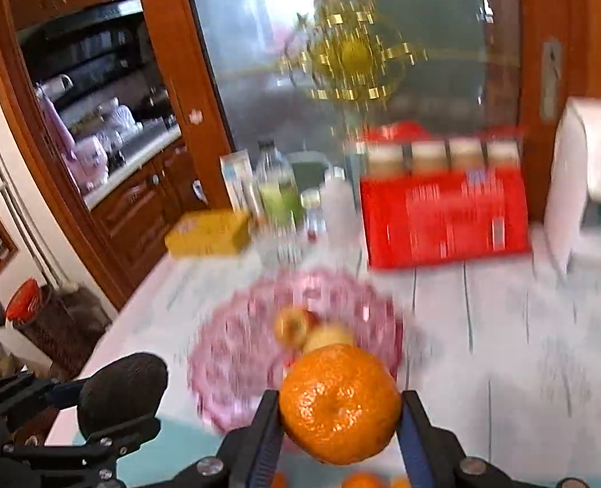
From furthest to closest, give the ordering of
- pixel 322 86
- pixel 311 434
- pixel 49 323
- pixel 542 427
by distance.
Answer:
pixel 49 323 → pixel 322 86 → pixel 542 427 → pixel 311 434

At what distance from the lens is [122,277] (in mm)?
1391

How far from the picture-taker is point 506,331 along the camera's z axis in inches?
16.86

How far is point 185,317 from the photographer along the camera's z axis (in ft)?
1.967

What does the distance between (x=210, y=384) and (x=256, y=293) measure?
0.518 feet

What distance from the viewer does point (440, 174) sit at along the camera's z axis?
0.497m

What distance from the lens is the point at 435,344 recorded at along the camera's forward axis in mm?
444

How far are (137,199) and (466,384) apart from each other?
159.1cm

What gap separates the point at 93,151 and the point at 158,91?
2.618ft

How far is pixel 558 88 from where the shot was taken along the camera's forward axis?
1.488 feet

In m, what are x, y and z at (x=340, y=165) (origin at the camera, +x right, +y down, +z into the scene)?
(0.082, -0.172, 0.745)

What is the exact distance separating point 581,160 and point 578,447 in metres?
0.377

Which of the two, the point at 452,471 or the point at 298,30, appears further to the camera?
the point at 298,30

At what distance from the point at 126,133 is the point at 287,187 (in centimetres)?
129.2

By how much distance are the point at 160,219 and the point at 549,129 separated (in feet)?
5.504

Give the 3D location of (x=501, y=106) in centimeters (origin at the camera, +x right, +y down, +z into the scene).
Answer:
(36.0, -27.8, 54.6)

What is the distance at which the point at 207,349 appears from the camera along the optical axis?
45.4 centimetres

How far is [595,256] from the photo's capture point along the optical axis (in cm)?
39.6

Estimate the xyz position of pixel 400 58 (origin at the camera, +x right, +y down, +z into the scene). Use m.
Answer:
(0.166, -0.347, 0.556)

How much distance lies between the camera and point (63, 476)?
0.376 ft

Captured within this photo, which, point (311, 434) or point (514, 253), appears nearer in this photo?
point (311, 434)

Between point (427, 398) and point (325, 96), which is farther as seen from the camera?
point (325, 96)

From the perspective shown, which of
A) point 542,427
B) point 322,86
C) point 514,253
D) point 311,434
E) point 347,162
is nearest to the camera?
point 311,434
